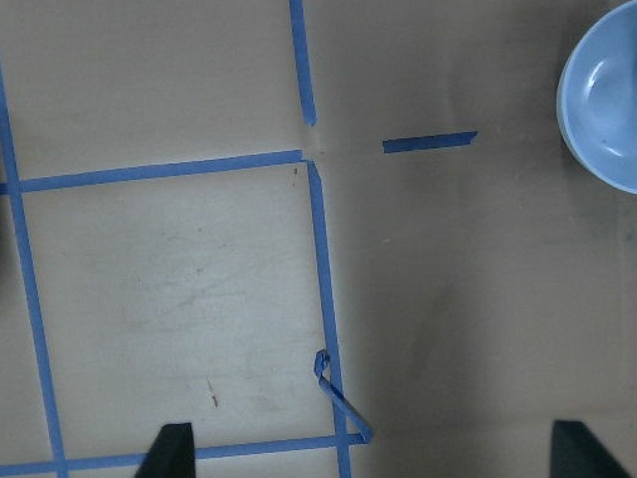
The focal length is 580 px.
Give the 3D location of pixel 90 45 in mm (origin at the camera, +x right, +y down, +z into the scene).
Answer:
(-176, -149, 447)

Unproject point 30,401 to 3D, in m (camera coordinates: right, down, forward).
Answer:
(-0.240, 0.136, 0.497)

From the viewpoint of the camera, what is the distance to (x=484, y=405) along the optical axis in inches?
19.00

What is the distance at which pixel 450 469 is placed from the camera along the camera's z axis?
493 mm

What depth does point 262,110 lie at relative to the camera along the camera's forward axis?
45.0cm

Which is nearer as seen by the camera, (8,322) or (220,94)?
(220,94)

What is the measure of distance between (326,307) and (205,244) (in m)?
0.109

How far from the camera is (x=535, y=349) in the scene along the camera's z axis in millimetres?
473

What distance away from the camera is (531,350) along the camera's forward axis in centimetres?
47.3

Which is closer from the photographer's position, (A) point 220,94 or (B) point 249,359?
(A) point 220,94

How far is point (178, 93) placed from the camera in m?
0.451

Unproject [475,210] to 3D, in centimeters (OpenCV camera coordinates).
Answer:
(12.4, -2.2, 45.6)

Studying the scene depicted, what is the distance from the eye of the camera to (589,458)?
0.125 meters

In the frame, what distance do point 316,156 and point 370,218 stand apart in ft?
0.213

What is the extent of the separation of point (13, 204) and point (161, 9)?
0.195 meters

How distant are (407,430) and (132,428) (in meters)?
0.229

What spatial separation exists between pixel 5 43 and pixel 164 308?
0.789 feet

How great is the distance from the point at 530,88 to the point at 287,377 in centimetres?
30.1

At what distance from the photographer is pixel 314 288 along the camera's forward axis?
18.57 inches

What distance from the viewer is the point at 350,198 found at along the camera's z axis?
0.459m

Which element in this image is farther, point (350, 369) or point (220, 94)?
point (350, 369)
